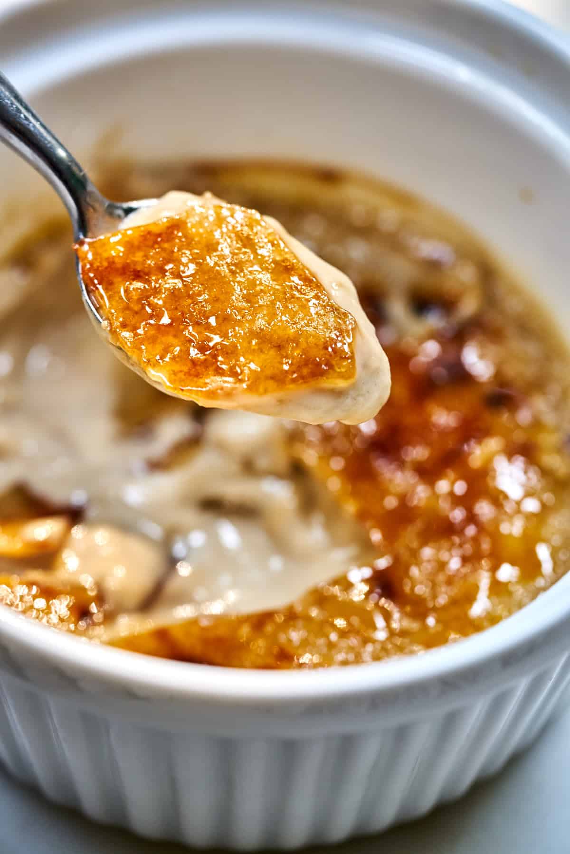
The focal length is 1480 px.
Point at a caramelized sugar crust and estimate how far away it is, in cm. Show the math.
Position in the image: (217, 305)
Edges: (76, 248), (353, 359)
Size in pixels = sqrt((353 - 76)**2 + (359 - 248)**2) = 298 px
Actual size ~ 3.8 cm
Depth = focal length * actual size / size in pixels = 1480 * 3.8 / 298 = 18.9 cm
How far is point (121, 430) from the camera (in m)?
0.249
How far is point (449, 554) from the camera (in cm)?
23.0
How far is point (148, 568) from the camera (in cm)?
22.7
